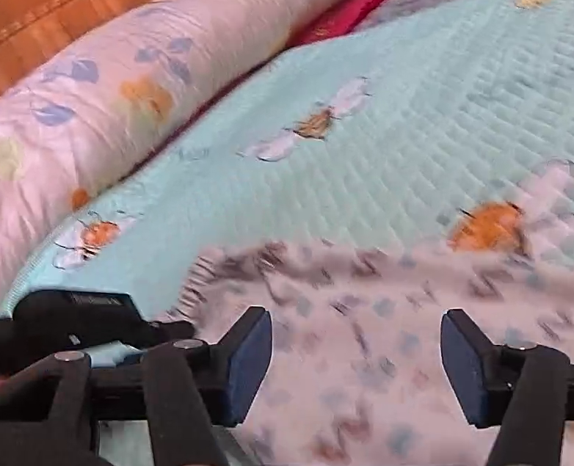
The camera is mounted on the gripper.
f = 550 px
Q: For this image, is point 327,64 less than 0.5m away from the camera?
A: No.
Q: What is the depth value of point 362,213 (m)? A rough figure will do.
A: About 0.44m.
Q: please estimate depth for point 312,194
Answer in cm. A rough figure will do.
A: About 51cm.
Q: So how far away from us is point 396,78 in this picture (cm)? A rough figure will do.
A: About 65cm.
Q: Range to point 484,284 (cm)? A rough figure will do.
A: About 28cm.
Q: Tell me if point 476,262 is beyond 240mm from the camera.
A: Yes.
